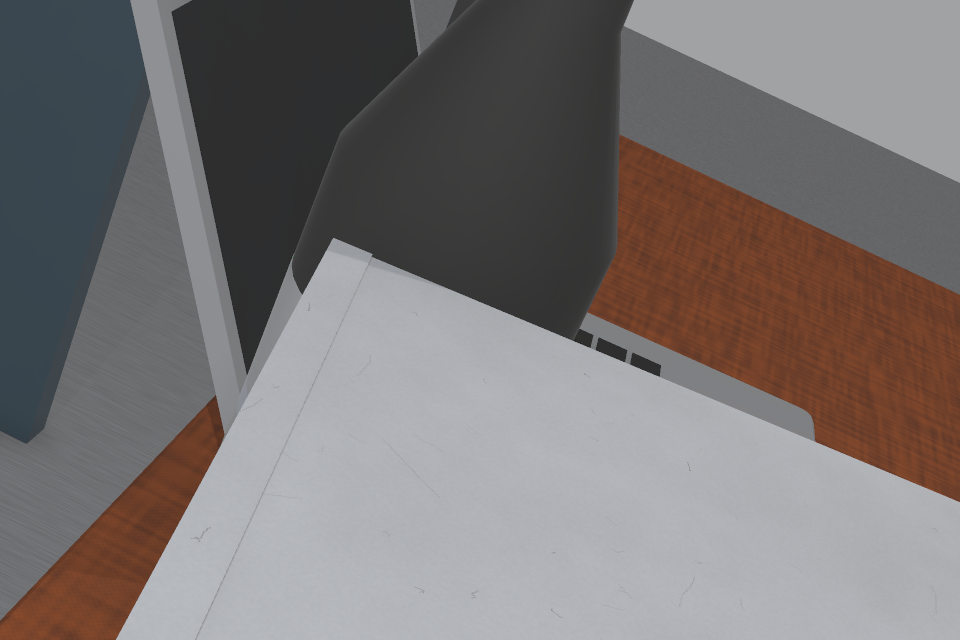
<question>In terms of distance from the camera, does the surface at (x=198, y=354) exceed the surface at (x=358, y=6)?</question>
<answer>yep</answer>
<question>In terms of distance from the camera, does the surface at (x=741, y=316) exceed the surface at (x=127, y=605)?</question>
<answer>yep</answer>
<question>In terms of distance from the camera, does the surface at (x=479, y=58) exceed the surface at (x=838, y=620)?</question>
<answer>yep</answer>
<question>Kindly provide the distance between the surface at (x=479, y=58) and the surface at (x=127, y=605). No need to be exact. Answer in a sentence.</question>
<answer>It's about 23 cm.</answer>
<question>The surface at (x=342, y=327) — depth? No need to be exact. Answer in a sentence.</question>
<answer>That's 31 cm.</answer>
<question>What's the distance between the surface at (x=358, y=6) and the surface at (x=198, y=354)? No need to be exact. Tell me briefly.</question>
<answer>About 148 cm apart.</answer>
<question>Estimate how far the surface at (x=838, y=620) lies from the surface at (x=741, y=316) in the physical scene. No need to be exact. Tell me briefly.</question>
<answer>Around 63 cm.</answer>
